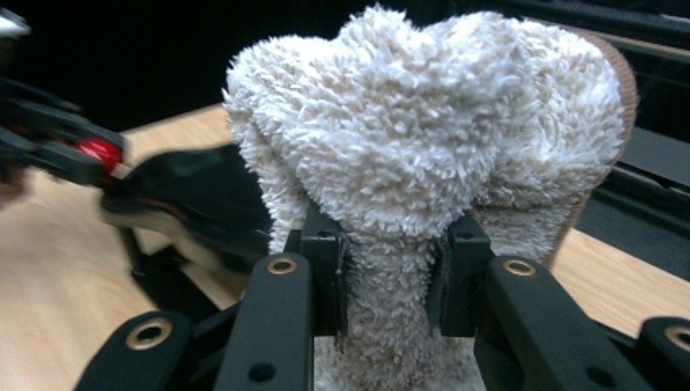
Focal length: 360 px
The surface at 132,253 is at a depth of 13.4 in.
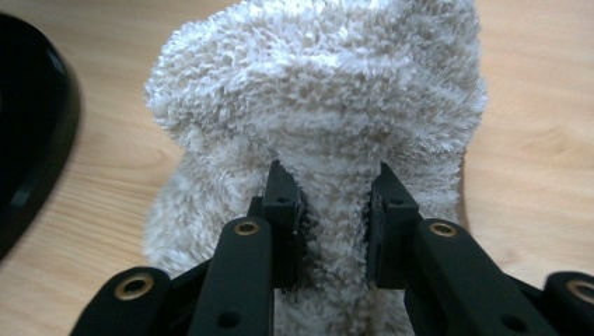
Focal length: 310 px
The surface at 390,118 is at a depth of 3.4 in.
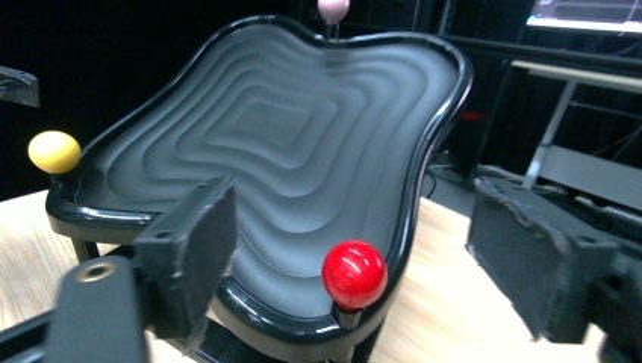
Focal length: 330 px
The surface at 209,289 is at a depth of 3.1 in.
